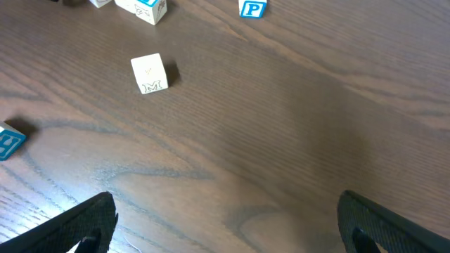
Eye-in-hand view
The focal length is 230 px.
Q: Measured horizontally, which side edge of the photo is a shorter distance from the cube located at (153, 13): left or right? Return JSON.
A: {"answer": "left"}
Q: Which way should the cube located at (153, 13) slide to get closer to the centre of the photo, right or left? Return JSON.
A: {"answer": "right"}
